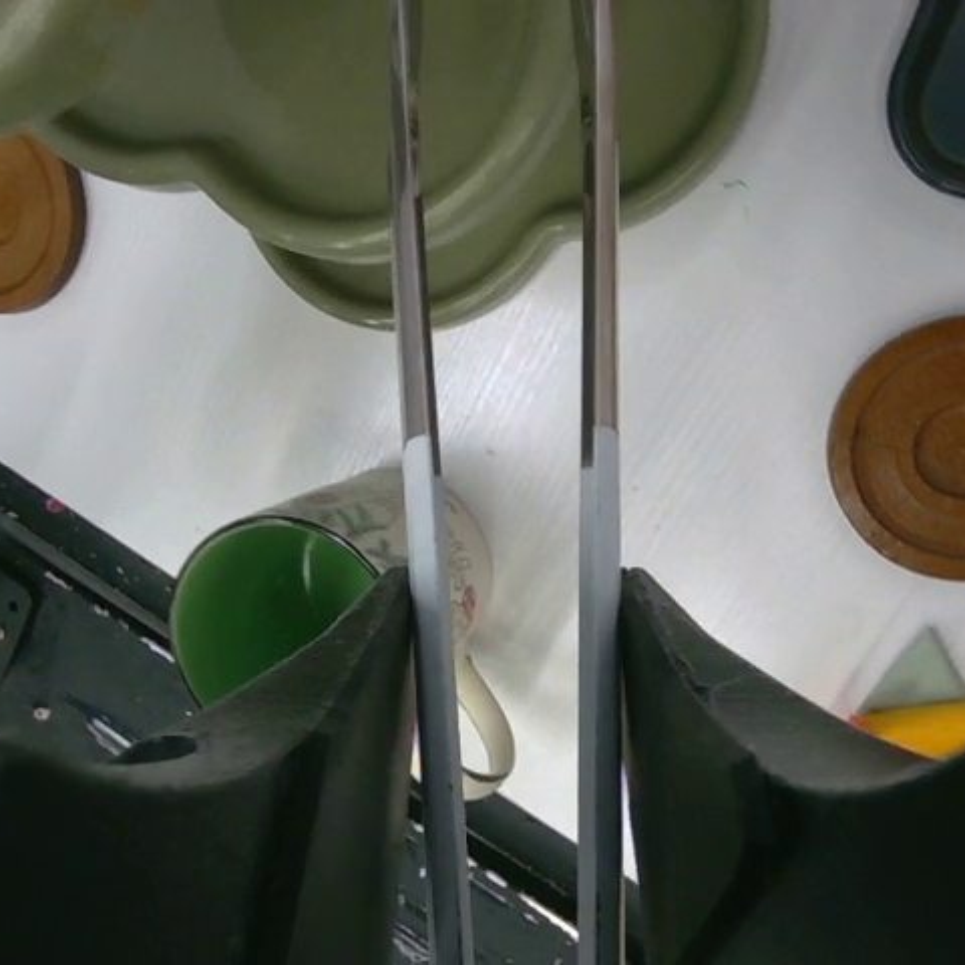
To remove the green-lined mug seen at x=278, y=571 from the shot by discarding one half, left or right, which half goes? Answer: left
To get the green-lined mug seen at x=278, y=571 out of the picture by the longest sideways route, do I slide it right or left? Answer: right
